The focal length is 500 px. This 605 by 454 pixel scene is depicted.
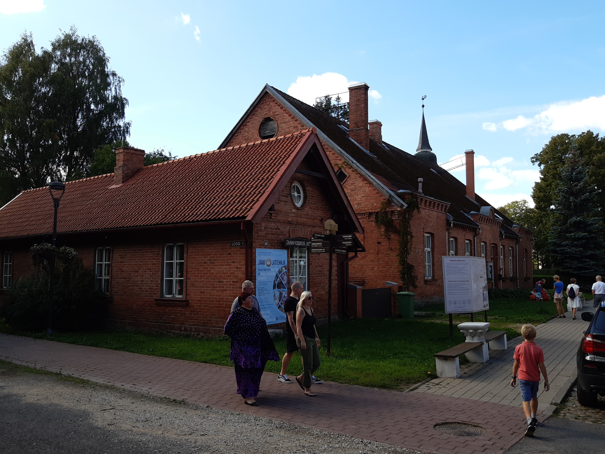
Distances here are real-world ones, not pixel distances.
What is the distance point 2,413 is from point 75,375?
7.85ft

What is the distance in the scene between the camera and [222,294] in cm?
1277

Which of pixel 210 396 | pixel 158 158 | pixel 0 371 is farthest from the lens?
pixel 158 158

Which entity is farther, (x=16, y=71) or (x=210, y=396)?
(x=16, y=71)

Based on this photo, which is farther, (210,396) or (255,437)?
(210,396)

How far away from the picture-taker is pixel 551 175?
44469 mm

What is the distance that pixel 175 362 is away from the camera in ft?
33.2

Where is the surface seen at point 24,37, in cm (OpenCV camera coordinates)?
(-1901, -1299, 3444)

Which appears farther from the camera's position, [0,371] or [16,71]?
[16,71]

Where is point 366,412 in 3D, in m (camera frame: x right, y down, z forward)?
(0.86, 2.48, 6.75)

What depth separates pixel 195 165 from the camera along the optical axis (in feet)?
55.6

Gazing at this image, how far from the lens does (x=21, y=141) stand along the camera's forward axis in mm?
32688

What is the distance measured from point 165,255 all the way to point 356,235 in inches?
352

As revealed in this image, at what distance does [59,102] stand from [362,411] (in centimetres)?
3398

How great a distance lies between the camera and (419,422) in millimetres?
6297

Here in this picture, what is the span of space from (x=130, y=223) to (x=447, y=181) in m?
25.9

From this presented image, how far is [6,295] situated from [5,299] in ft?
12.4

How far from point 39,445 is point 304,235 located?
9.72 metres

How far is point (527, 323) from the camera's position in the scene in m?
17.8

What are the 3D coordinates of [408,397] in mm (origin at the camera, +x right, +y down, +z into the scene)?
(1590, 2566, 7555)

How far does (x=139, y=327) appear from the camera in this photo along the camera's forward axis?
1467cm

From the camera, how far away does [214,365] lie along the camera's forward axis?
9.84 meters

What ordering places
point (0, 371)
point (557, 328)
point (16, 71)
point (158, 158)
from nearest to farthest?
point (0, 371), point (557, 328), point (16, 71), point (158, 158)
